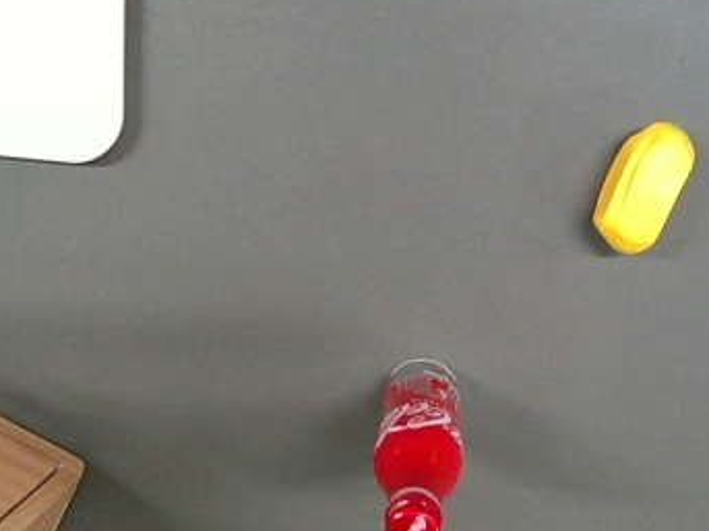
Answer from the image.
the depth at the point at column 685, row 224?
=> About 51.5cm.
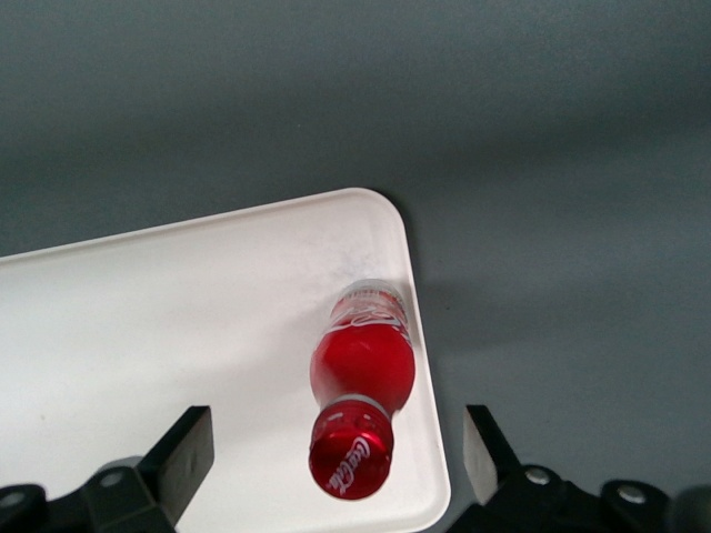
the depth at the point at column 91, row 192?
=> About 30.6cm.
